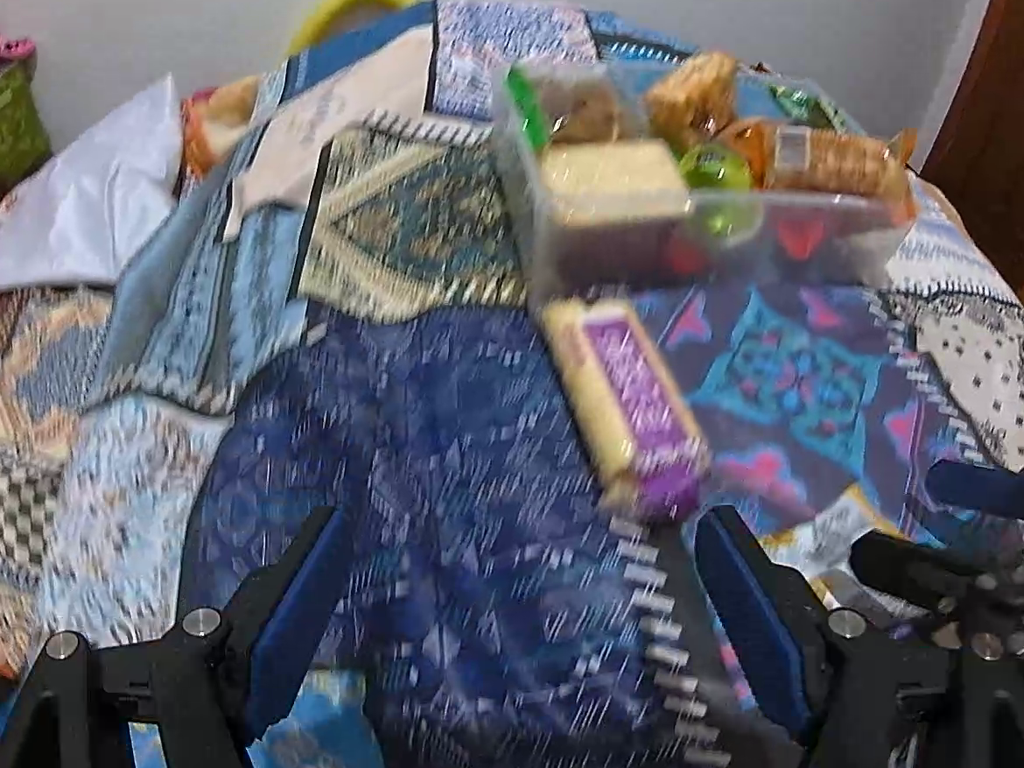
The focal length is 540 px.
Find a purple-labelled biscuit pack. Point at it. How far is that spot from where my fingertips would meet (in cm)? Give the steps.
Where the fingertips would meet: at (525, 512), depth ≈ 13.1 cm
Purple-labelled biscuit pack: at (627, 402), depth ≈ 20.5 cm
Forward = object depth - fingertip depth = 20.5 - 13.1 = 7.4 cm
Right of the fingertips ≈ 3.9 cm
Down from the fingertips ≈ -2.3 cm
Total distance = √(forward² + right² + down²) = √(7.4² + 3.9² + (-2.3)²) = 8.7 cm
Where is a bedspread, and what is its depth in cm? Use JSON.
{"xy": [437, 470], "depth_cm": 21.6}
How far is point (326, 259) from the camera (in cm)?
29.4
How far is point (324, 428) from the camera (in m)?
0.211
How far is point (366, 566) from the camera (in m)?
0.177
